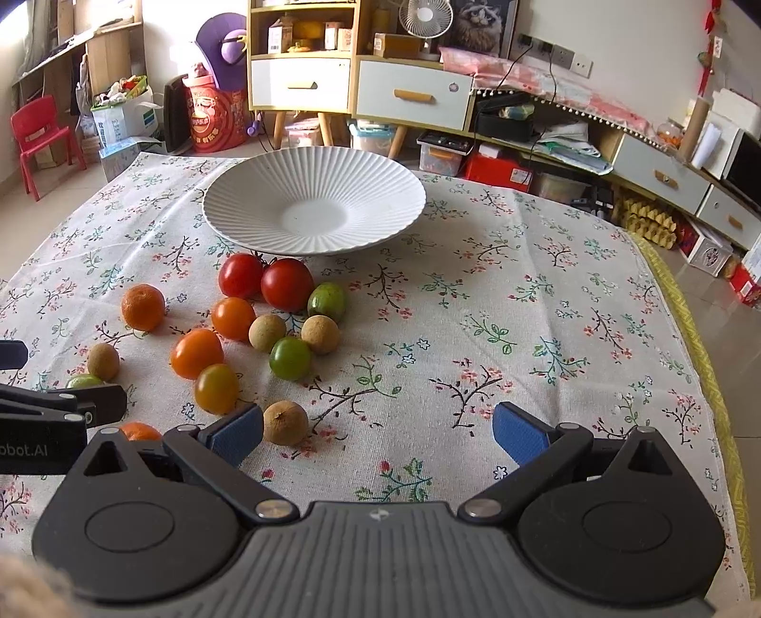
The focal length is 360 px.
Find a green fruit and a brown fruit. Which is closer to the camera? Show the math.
Green fruit: pixel (328, 299), depth: about 23.7 cm
Brown fruit: pixel (286, 423), depth: about 17.8 cm
Depths: 17.8 < 23.7
Closer to the camera: brown fruit
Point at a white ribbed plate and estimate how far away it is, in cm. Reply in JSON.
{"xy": [318, 200], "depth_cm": 35.0}
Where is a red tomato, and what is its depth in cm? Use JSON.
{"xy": [286, 280], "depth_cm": 24.2}
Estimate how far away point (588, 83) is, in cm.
93.7
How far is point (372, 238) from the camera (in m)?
0.267
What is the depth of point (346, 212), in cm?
33.9
